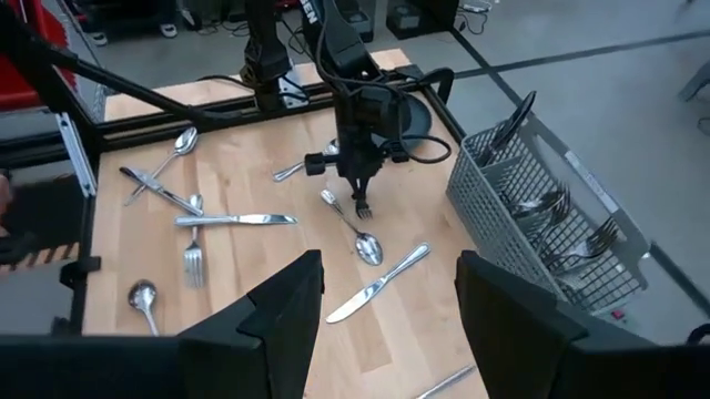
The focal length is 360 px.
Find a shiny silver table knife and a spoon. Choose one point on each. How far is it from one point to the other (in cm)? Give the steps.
Shiny silver table knife: at (366, 294), depth ≈ 56.7 cm
Spoon: at (368, 245), depth ≈ 61.5 cm
Difference in the image plane ≈ 7.2 cm
Depth difference = 61.5 - 56.7 = 4.8 cm
Straight-line distance = √(difference in the image plane² + depth difference²) = √(7.2² + 4.8²) = 8.7 cm
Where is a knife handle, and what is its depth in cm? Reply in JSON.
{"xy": [423, 249], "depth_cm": 61.5}
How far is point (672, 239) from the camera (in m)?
1.62
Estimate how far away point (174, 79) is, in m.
2.19
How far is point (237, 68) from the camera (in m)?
2.27
